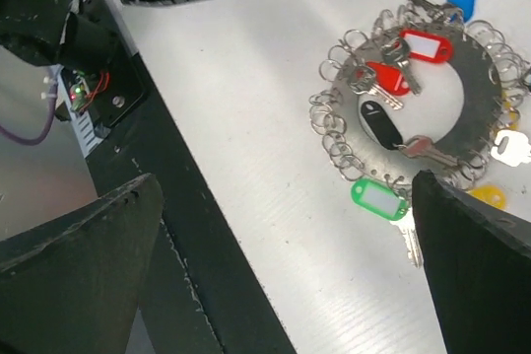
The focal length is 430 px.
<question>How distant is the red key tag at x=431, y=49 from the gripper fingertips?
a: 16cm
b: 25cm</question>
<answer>b</answer>
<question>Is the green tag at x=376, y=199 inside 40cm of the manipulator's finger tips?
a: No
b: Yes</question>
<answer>b</answer>
